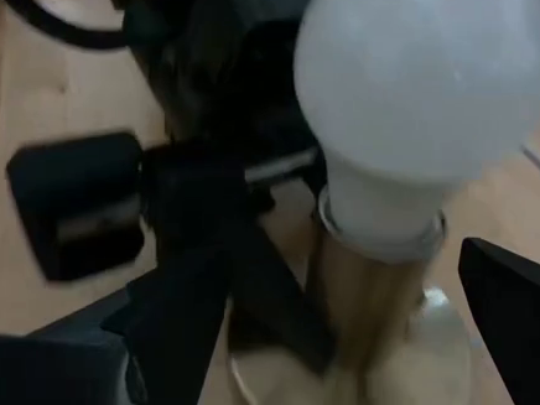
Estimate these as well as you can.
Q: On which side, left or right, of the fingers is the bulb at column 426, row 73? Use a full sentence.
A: To grasp the bulb at column 426, row 73, the jaws have to slide right.
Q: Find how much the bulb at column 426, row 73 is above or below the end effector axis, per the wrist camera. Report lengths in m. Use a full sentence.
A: Viewed through the wrist-mounted camera, the bulb at column 426, row 73 is displaced vertically from the gripper's boresight by 0.049 m up.
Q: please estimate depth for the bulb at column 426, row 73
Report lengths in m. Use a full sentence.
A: The distance from the camera to the bulb at column 426, row 73 is 0.075 m.
